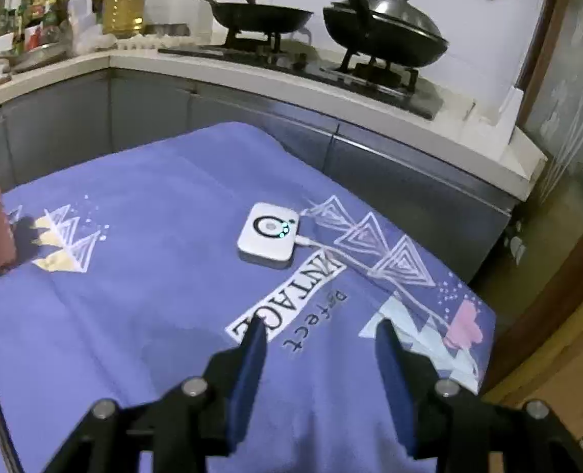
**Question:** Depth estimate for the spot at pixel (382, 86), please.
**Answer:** 65.4cm

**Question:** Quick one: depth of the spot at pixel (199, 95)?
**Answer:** 67.9cm

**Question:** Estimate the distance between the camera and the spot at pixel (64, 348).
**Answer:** 20.7cm

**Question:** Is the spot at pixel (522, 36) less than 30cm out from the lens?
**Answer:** no

